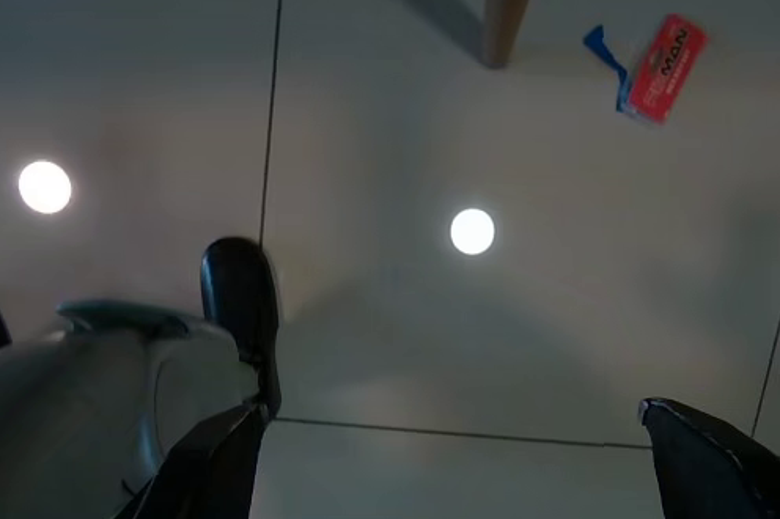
(1) Does the red tag span less than 7.8 cm in width? Write 1 for yes and 0 for no.
Solution: 1
(2) Give the horizontal direction the red tag has to move in to be centred in the image.
Solution: left
